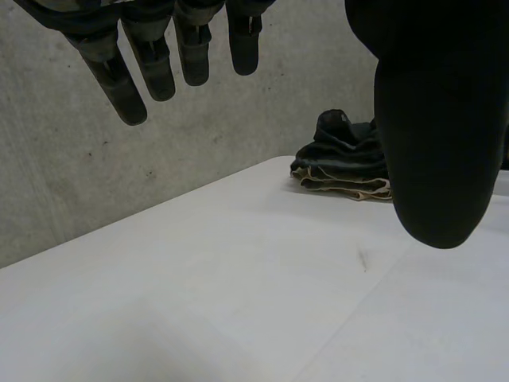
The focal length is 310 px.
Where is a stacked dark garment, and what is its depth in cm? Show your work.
Location: (342, 143)
Opposite edges: (339, 191), (352, 123)
Size in the image = sqrt((352 - 339)**2 + (191 - 123)**2) = 69 px
Actual size ~ 13.4 cm
Distance = focal length * actual size / size in the image = 310 * 13.4 / 69 = 60.2 cm
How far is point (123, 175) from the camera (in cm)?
67.9
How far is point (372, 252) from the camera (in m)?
0.411
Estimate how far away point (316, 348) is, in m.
0.283
